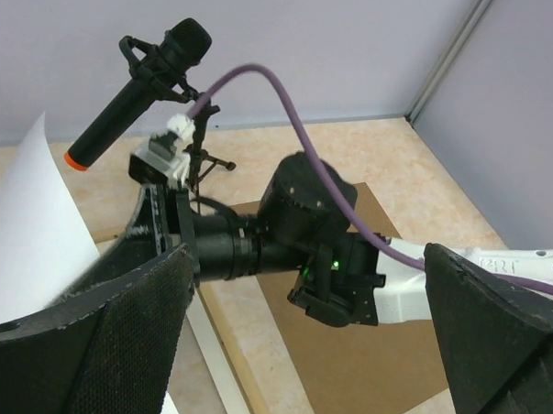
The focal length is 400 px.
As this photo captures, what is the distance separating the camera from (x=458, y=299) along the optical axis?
11.1 centimetres

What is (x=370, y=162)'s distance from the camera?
875 millimetres

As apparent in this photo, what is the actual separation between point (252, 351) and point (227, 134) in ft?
1.445

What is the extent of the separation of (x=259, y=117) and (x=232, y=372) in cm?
52.8

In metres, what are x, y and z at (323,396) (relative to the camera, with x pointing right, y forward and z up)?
(0.064, 0.536, -0.258)

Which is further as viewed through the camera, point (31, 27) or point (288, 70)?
point (288, 70)

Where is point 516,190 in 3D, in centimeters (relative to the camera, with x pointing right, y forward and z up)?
(53.4, 83.6, 3.7)

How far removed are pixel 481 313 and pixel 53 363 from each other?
0.093 metres

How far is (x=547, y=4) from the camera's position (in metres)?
0.713

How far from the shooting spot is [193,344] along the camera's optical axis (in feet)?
1.777

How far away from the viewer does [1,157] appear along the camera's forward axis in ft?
2.146

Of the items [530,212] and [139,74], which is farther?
[530,212]

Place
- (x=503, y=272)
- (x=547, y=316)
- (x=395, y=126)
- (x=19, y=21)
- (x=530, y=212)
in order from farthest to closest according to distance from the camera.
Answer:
(x=395, y=126) → (x=530, y=212) → (x=19, y=21) → (x=503, y=272) → (x=547, y=316)

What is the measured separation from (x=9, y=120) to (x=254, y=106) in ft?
1.394

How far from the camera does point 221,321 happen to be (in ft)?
1.864

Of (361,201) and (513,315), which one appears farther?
(361,201)

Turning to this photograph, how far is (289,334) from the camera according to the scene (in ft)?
1.902

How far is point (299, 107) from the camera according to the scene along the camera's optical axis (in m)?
0.885

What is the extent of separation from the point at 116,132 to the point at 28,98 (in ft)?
0.804

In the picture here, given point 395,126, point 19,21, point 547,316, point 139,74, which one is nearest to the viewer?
point 547,316

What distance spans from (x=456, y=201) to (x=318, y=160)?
0.680 meters

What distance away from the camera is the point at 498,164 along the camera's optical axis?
0.865 metres

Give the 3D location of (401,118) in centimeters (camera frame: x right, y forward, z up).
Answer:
(32.9, 101.8, 23.3)
